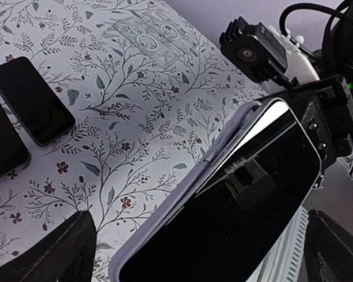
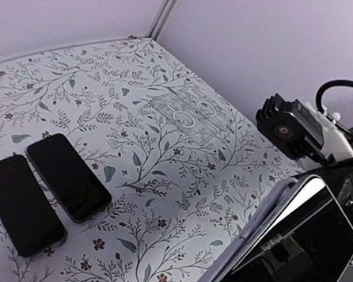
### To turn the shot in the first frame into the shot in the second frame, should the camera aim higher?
Yes

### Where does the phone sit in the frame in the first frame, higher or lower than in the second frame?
Higher

